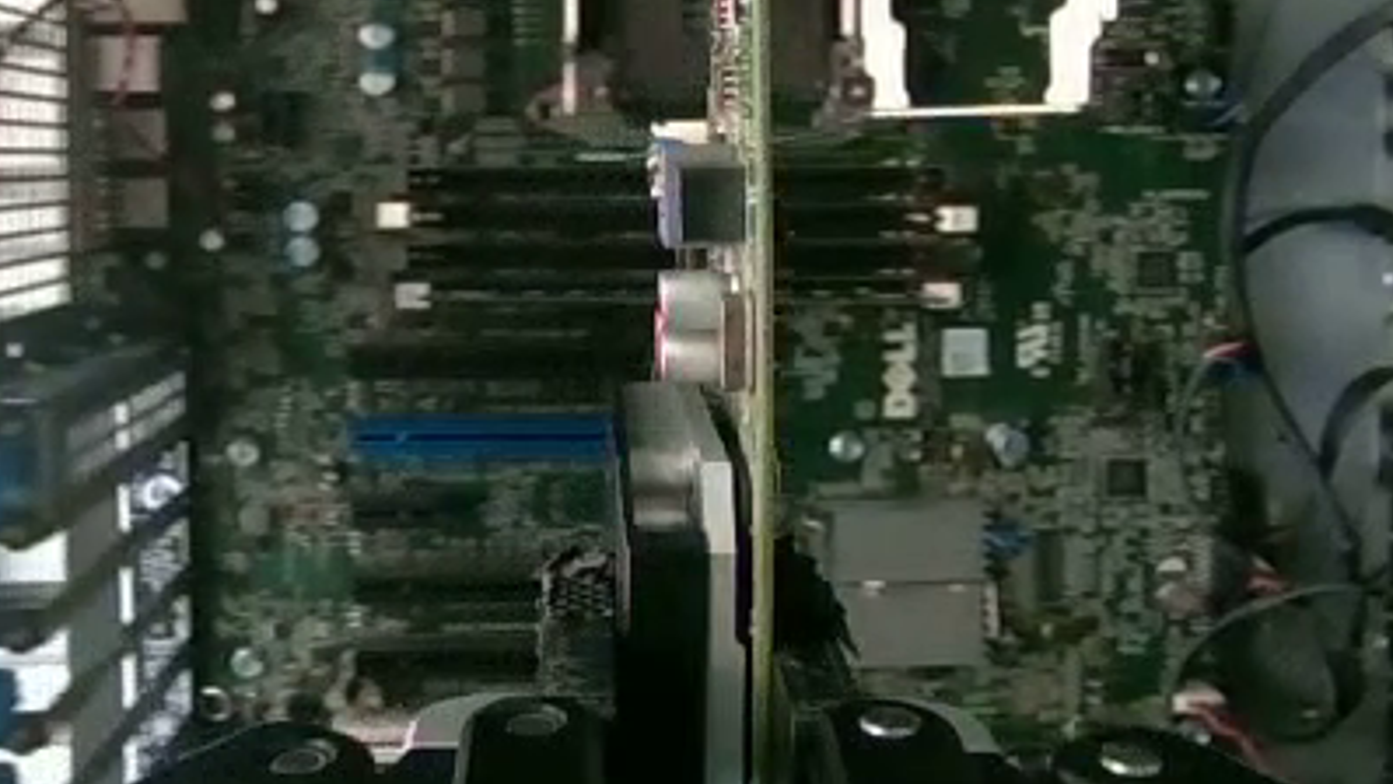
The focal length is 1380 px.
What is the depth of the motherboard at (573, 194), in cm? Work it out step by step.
Physical span ~ 29.7 cm
Edge pixels: (117, 201), (1216, 186)
Span in the image = sqrt((1216 - 117)**2 + (201 - 186)**2) = 1099 px
Distance from the camera = focal length * physical span / span in the image = 1380 * 29.7 / 1099 = 37.3 cm
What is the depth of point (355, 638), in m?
0.379
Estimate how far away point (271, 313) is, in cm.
37.6
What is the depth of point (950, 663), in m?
0.378
